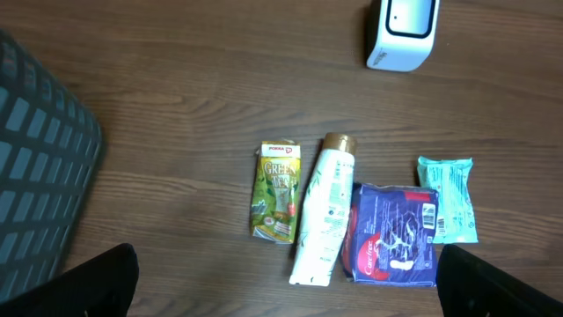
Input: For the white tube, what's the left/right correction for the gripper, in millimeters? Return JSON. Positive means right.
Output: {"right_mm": 59}
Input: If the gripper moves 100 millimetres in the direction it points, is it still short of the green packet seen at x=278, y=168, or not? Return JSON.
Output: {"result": true}
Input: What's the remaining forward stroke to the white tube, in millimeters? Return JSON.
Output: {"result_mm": 248}
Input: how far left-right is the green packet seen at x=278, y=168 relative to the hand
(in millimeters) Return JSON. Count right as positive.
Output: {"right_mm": -5}
